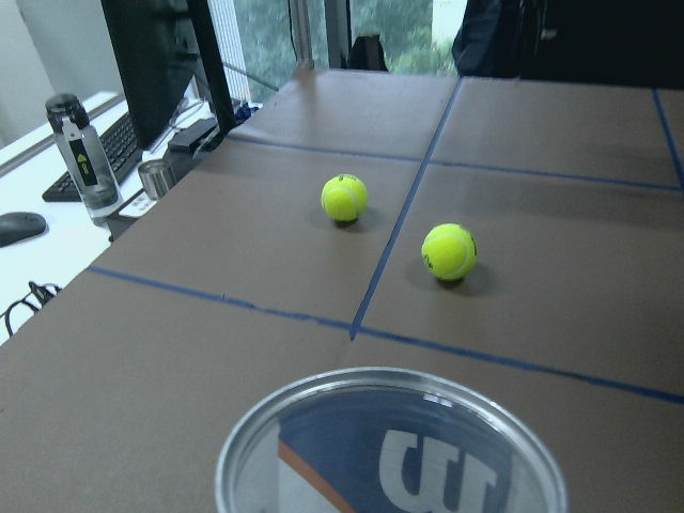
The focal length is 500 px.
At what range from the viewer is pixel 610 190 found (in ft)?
2.510

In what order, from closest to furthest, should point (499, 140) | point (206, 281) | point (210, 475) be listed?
1. point (210, 475)
2. point (206, 281)
3. point (499, 140)

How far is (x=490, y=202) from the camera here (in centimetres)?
76.2

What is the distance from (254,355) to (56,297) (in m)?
0.299

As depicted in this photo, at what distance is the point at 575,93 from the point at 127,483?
1078 mm

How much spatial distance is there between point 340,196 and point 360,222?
58 millimetres

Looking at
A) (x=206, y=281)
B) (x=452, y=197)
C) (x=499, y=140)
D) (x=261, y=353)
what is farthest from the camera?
(x=499, y=140)

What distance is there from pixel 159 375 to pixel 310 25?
3.187ft

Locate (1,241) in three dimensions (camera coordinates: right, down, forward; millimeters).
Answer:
(-638, -35, 927)

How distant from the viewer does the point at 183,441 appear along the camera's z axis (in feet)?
1.560

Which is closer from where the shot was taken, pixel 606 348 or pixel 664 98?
pixel 606 348

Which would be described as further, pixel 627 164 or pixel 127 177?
pixel 127 177

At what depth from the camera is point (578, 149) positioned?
0.874m

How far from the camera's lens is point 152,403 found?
512 millimetres

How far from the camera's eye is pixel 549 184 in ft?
2.594

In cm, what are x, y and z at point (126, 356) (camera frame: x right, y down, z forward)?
(-24.5, 11.0, 56.4)

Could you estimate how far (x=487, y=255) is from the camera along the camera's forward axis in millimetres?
662

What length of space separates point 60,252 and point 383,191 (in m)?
0.594

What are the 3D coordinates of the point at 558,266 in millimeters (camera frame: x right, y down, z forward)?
(276, 9, 637)

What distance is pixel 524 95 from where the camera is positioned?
1067 mm

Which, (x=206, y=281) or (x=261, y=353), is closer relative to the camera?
(x=261, y=353)

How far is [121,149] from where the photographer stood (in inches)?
46.24

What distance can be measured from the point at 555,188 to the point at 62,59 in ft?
6.990
